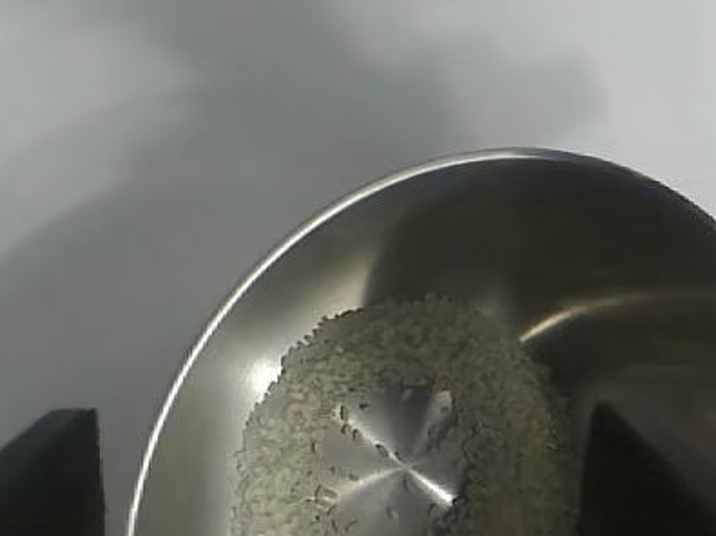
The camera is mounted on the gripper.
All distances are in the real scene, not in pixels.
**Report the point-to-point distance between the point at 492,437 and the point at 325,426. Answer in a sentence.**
A string stretched from the point at 492,437 to the point at 325,426 would measure 2.4 inches.

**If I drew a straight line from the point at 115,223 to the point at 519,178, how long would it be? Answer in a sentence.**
The distance of the point at 115,223 from the point at 519,178 is about 5.2 inches.

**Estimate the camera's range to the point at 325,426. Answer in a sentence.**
The z-distance from the camera to the point at 325,426 is 12.4 inches.

